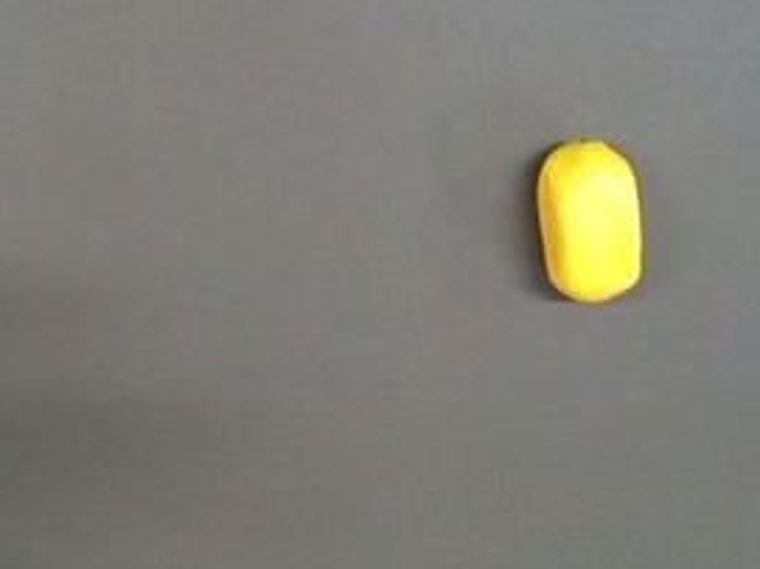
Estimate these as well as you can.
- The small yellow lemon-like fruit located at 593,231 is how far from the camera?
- Estimated at 52.3 centimeters.
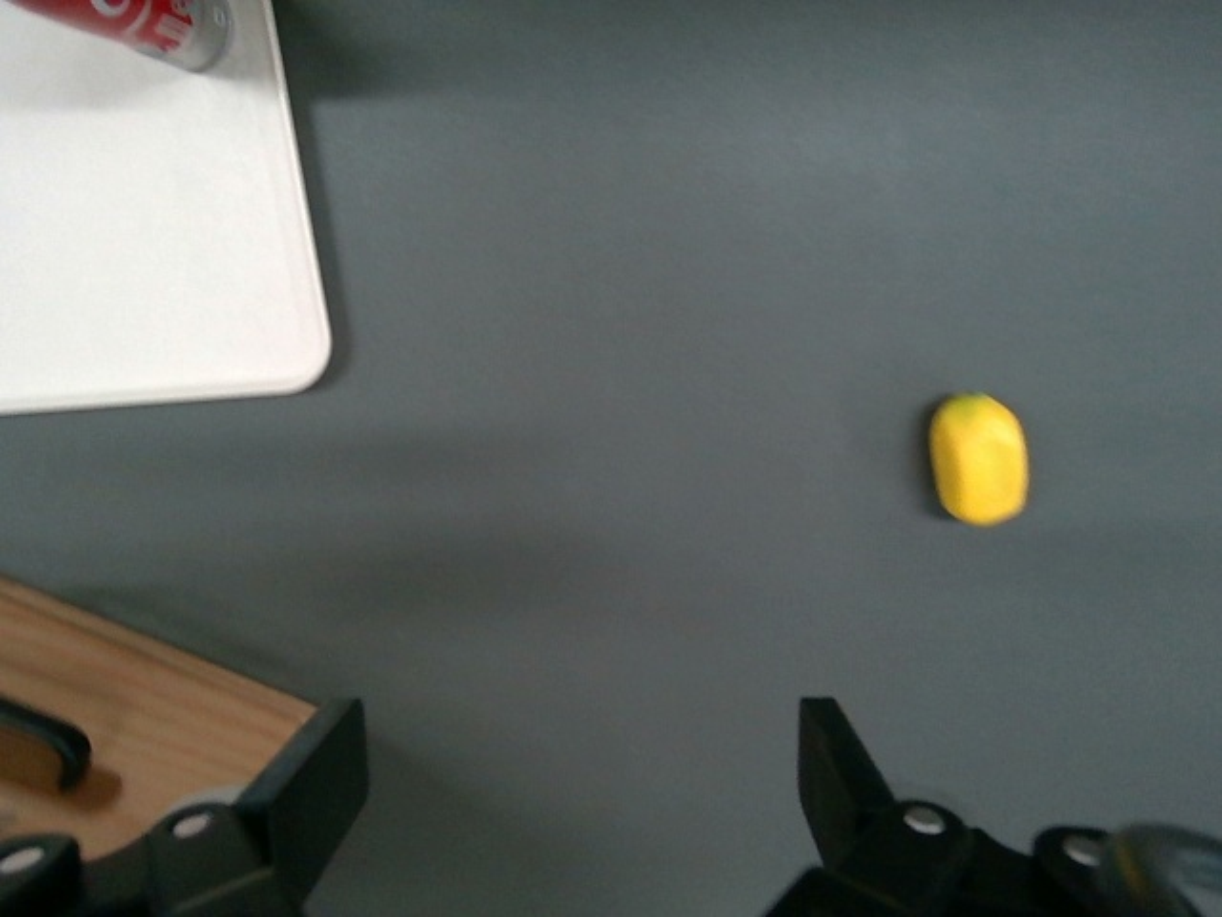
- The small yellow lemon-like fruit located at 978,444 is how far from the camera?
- Estimated at 42.9 centimeters.
